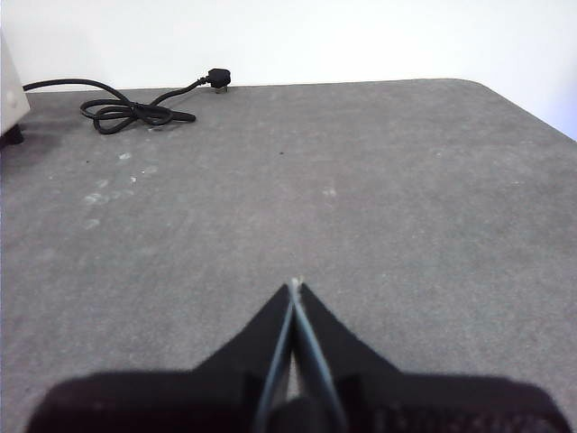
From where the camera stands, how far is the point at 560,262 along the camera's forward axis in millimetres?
322

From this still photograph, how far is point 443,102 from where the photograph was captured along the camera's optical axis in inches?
25.47

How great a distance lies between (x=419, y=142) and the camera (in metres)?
0.516

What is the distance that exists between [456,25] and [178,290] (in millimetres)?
644

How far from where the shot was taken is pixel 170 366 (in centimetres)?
24.6

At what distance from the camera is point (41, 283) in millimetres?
305

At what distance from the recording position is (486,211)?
384 millimetres

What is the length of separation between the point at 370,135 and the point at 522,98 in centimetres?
41.5

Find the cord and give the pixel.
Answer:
(135, 109)

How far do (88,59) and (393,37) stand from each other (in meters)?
0.511

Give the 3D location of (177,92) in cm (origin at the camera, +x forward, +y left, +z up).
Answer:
(64.9, 18.9, 19.5)

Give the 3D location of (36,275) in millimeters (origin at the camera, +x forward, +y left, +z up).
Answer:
(312, 198, -46)

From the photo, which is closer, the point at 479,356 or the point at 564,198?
the point at 479,356

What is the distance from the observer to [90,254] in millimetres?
333

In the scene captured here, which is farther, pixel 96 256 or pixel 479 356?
pixel 96 256

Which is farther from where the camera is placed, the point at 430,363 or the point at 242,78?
the point at 242,78

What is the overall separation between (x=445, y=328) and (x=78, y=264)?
0.910 feet

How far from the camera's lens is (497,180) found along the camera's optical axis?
1.417 ft
